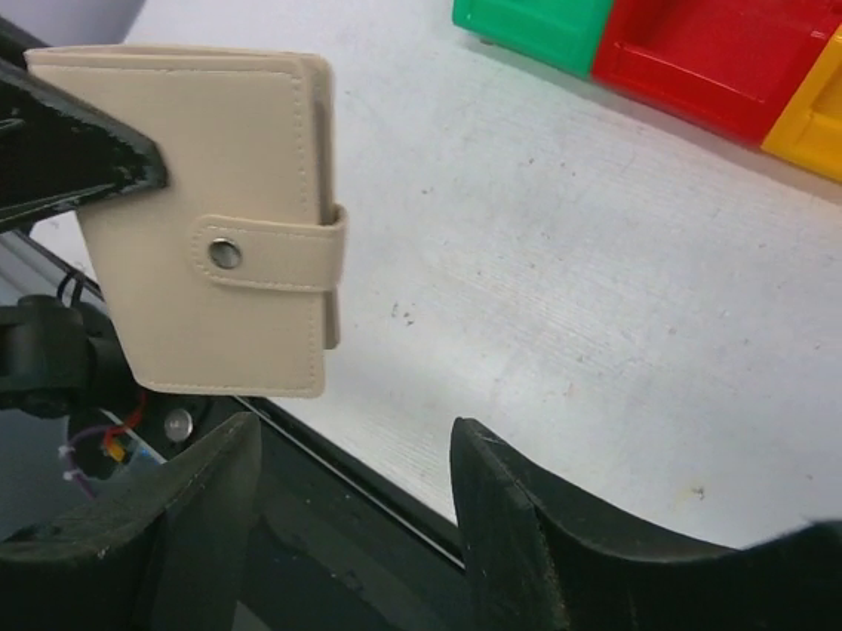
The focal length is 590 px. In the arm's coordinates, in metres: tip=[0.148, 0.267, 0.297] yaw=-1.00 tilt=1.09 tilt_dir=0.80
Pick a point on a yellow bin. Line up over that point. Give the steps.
Yellow bin: pixel (804, 137)
Going straight down, the gripper lands at: (525, 445)
Error right in the picture ≈ 0.174 m
Error up in the picture ≈ 0.179 m
Picture right, in the arm's axes = (cos(yaw), sin(yaw)) = (cos(-1.00), sin(-1.00)) = (0.540, -0.841)
Picture up, in the arm's axes = (-sin(yaw), cos(yaw)) = (0.841, 0.540)
Move = error right * picture right + error up * picture up = 0.174 * (0.540, -0.841) + 0.179 * (0.841, 0.540) = (0.244, -0.050) m
New position = tip + move = (0.148, 0.267) + (0.244, -0.050) = (0.392, 0.217) m
Distance to move = sqrt(0.244^2 + (-0.050)^2) = 0.249 m
Already lined up (within 0.02 m)? 0.249 >= 0.02, so no
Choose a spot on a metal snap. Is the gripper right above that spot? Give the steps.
Metal snap: pixel (224, 252)
Going straight down, the gripper lands at: (525, 445)
Error right in the picture ≈ -0.040 m
Error up in the picture ≈ 0.051 m
Picture right, in the arm's axes = (cos(yaw), sin(yaw)) = (cos(-1.00), sin(-1.00)) = (0.540, -0.841)
Picture up, in the arm's axes = (-sin(yaw), cos(yaw)) = (0.841, 0.540)
Move = error right * picture right + error up * picture up = -0.040 * (0.540, -0.841) + 0.051 * (0.841, 0.540) = (0.021, 0.061) m
New position = tip + move = (0.148, 0.267) + (0.021, 0.061) = (0.169, 0.328) m
Distance to move = sqrt(0.021^2 + 0.061^2) = 0.065 m
Lined up (within 0.02 m)? 0.065 >= 0.02, so no
